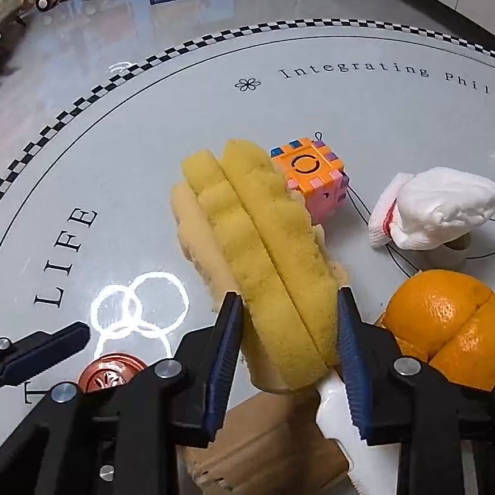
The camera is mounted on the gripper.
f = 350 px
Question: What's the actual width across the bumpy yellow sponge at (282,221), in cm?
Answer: About 1.8 centimetres.

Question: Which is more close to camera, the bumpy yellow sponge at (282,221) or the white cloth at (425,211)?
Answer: The bumpy yellow sponge sits closer.

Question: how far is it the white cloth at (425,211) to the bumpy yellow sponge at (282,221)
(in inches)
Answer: It comes to 2.9 inches.

